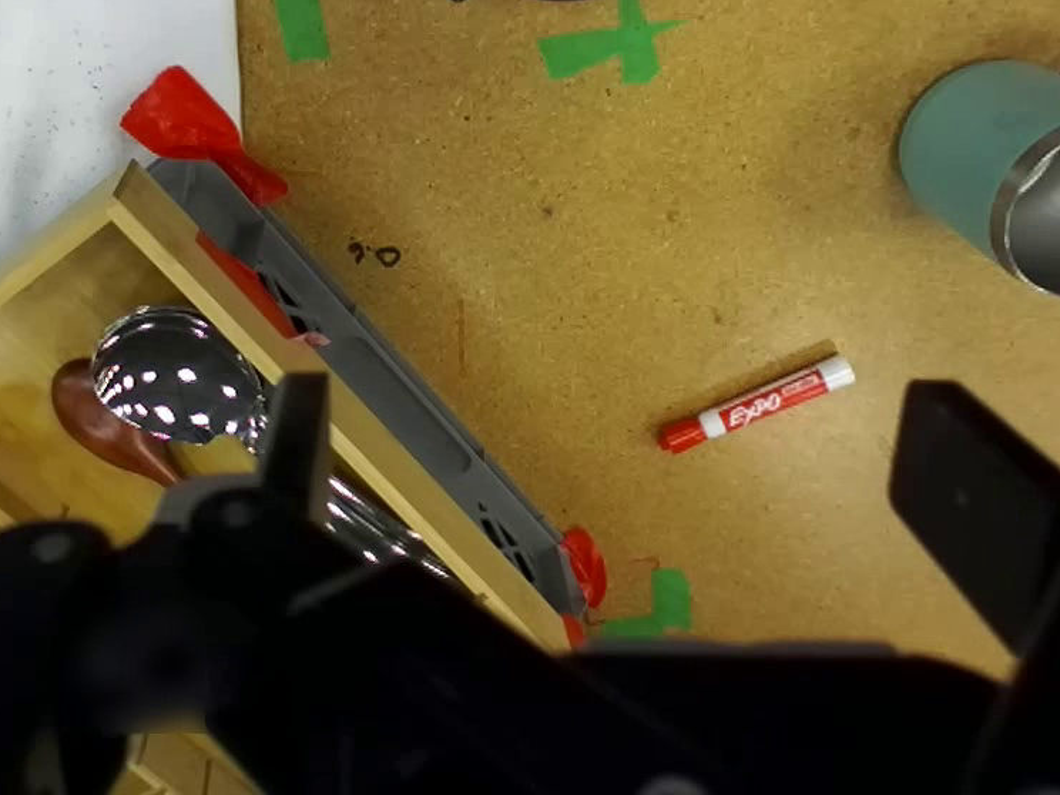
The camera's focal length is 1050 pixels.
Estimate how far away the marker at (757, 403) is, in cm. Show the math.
Actual size: about 12.2 cm
Endpoints: (658, 443), (851, 366)
Apparent size = sqrt((851 - 658)^2 + (443 - 366)^2) = 208 px
Depth = focal length * actual size / apparent size = 1050 * 12.2 / 208 = 61.6 cm
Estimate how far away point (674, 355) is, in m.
0.628
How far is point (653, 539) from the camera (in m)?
0.691
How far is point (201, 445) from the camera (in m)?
0.489
